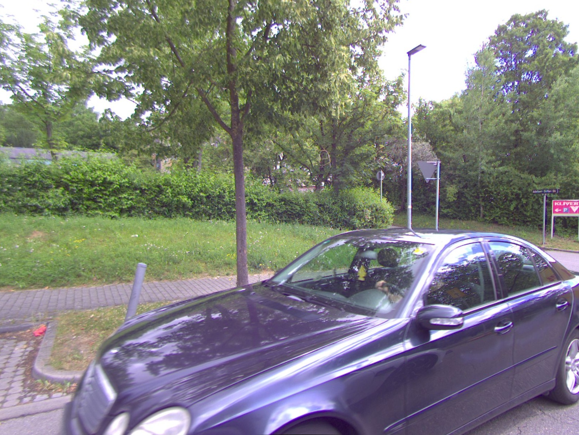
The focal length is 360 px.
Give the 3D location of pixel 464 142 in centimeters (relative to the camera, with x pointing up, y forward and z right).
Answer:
(438, 2140, 1067)

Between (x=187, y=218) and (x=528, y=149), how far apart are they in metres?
19.2

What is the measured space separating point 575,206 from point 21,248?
73.7ft

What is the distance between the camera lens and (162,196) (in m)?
10.6

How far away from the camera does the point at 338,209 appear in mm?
14228

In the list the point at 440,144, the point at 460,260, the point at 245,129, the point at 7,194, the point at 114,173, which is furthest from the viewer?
the point at 440,144

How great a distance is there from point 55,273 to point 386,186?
79.4ft

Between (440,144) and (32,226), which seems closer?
(32,226)

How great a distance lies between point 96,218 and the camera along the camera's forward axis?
30.4ft

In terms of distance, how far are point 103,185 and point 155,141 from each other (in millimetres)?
5037

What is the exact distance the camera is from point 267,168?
21.3 metres

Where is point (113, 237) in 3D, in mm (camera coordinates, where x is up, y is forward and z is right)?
(-441, 8108, -3915)

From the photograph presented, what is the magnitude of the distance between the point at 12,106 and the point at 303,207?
357 inches

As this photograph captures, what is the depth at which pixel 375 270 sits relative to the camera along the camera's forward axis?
12.9 feet

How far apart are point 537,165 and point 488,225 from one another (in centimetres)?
437

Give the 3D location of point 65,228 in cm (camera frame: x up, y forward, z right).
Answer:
(-25, 812, -497)

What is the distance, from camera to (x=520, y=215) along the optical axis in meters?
20.4

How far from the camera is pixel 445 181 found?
23814 mm

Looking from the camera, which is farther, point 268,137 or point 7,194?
point 7,194

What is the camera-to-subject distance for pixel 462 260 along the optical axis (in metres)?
2.45

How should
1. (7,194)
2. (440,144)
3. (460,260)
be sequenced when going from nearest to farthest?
(460,260), (7,194), (440,144)

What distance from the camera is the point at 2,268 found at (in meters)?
6.28

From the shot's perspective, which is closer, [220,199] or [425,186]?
[220,199]
